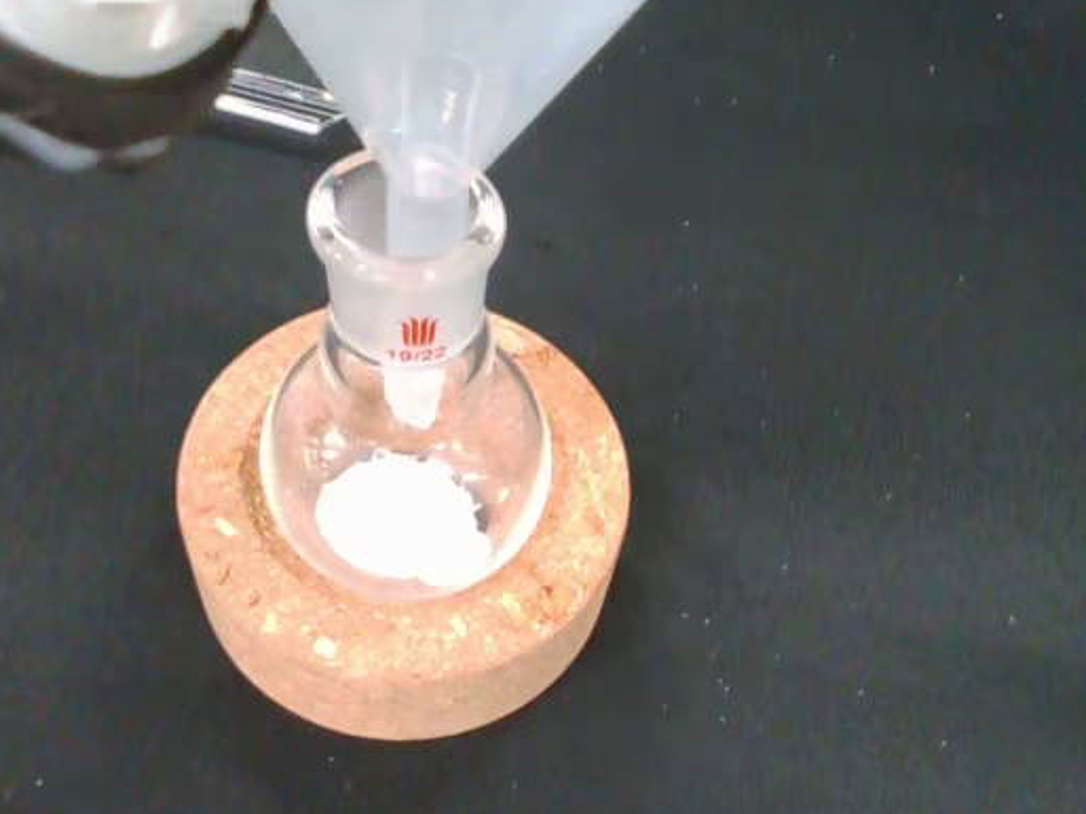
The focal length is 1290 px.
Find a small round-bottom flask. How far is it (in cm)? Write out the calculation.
Location: (404, 434)
Opposite edges: (298, 363), (539, 408)
Size in the image = sqrt((539 - 298)^2 + (408 - 363)^2) = 245 px
Actual size: about 4.1 cm
Distance from the camera = focal length * actual size / size in the image = 1290 * 4.1 / 245 = 21.6 cm
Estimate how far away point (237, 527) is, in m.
0.215
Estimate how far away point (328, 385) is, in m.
0.201
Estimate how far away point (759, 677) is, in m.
0.248
